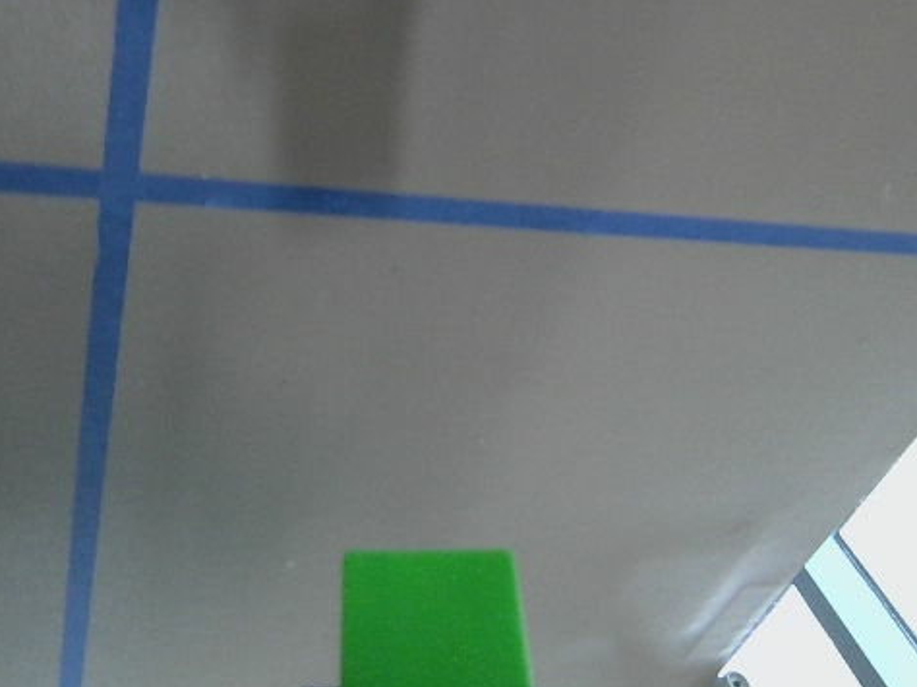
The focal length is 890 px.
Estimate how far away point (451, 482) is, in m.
0.387
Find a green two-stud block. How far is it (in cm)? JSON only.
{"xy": [428, 627], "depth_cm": 15.6}
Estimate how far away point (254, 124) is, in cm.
25.6
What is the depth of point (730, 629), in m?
0.556
